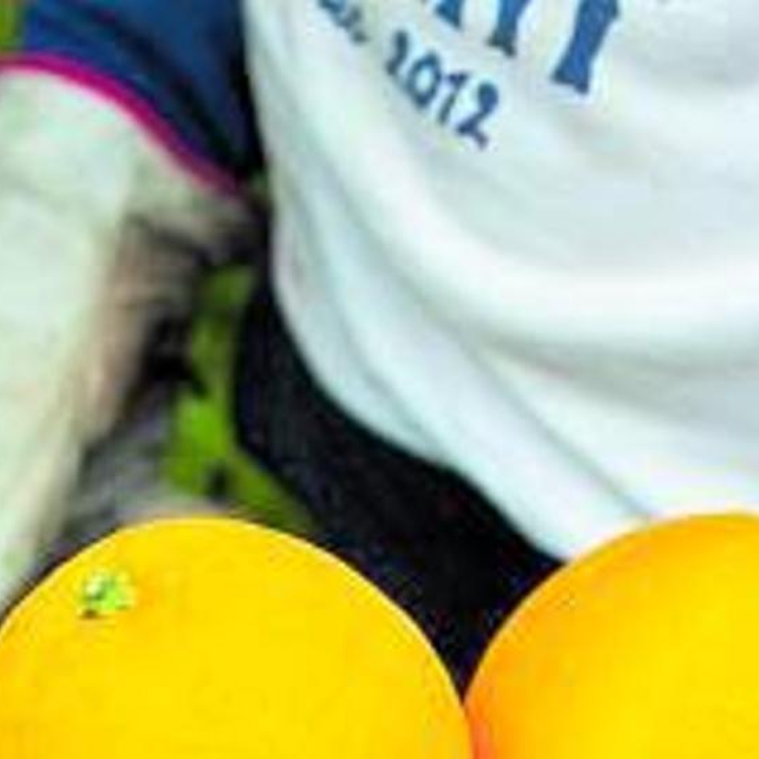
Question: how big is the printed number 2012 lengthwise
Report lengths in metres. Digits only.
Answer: 0.04

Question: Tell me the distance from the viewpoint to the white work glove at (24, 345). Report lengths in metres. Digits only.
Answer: 1.88

